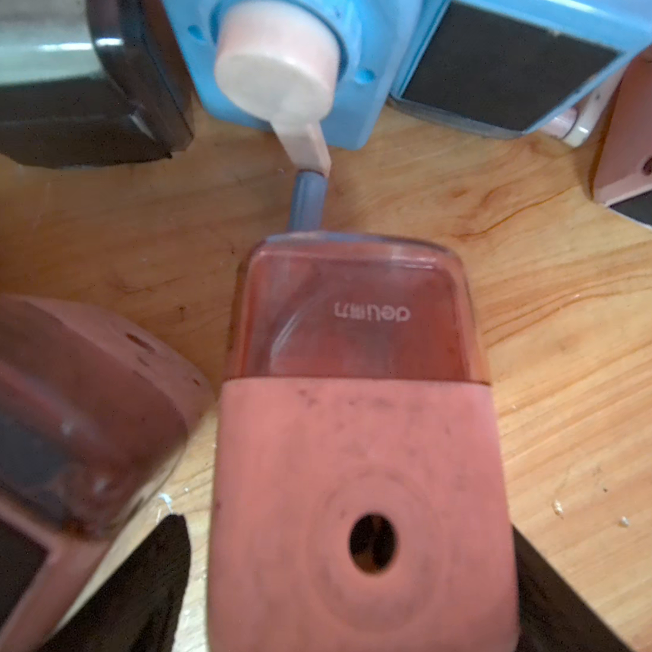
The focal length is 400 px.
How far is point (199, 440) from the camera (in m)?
0.14
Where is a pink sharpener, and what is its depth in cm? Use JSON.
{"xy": [357, 428], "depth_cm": 6.7}
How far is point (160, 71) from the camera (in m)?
0.10
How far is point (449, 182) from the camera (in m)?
0.15
